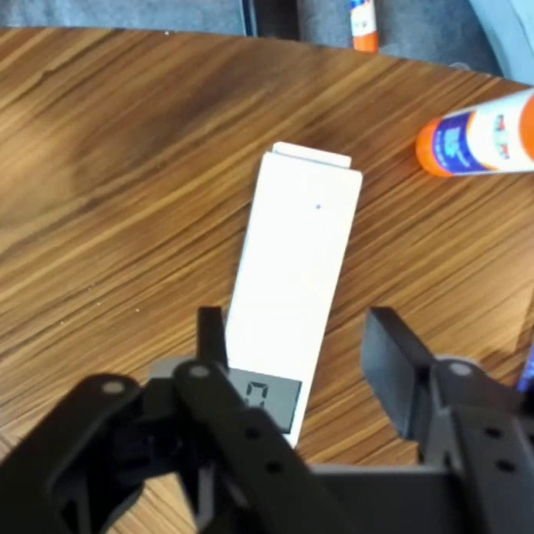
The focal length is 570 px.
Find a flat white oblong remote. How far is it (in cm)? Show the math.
Position in the image: (292, 273)
Edges: (235, 281), (332, 304)
Apparent size = √((332 - 235)² + (304 - 281)²) = 100 px
Physical size ≈ 4.5 cm
Distance = focal length · physical size / apparent size = 570 · 4.5 / 100 = 25.6 cm
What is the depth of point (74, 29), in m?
0.25
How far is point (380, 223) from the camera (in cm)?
26.3
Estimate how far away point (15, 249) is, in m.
0.26
